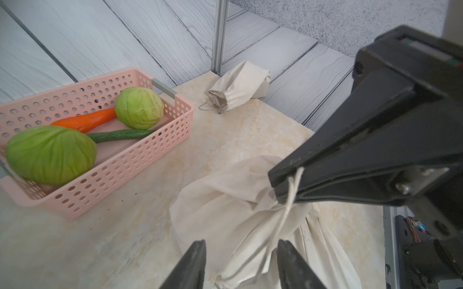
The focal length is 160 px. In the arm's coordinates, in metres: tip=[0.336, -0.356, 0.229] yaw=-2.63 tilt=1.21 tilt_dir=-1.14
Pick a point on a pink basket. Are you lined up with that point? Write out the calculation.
Pink basket: pixel (123, 157)
Going straight down, the gripper lands at: (208, 283)
Gap right in the picture ≈ -0.163 m
Gap up in the picture ≈ 0.147 m
Picture right, in the arm's axes = (cos(yaw), sin(yaw)) = (cos(-2.63), sin(-2.63)) = (-0.872, -0.490)
Picture up, in the arm's axes = (-sin(yaw), cos(yaw)) = (0.490, -0.872)
Move = gap right × picture right + gap up × picture up = -0.163 × (-0.872, -0.490) + 0.147 × (0.490, -0.872) = (0.214, -0.048) m
New position = tip + move = (0.336, -0.356) + (0.214, -0.048) = (0.550, -0.404) m
Length of the move = √(0.214² + (-0.048)²) = 0.219 m
Lined up (within 0.02 m)? 0.219 ≥ 0.02, so no
